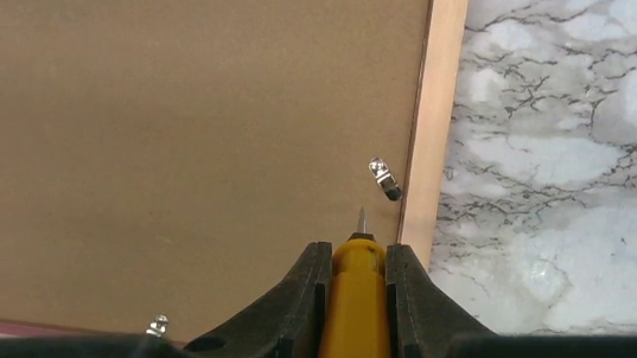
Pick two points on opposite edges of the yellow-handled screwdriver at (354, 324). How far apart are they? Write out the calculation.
Actual size: about 1.4 cm
Edges: (325, 324), (387, 324)
Size in pixels = 387 - 325 = 62 px
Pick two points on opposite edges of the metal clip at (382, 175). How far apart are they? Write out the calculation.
Actual size: about 2.4 cm
Edges: (372, 158), (398, 200)
Size in pixels = sqrt((398 - 372)^2 + (200 - 158)^2) = 49 px
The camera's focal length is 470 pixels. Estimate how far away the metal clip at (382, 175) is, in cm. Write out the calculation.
Depth = focal length * actual size / size in pixels = 470 * 2.4 / 49 = 23.0 cm
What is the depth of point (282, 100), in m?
0.222
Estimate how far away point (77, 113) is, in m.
0.225
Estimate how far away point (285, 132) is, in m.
0.225
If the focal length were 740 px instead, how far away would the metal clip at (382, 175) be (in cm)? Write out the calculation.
Depth = focal length * actual size / size in pixels = 740 * 2.4 / 49 = 36.2 cm
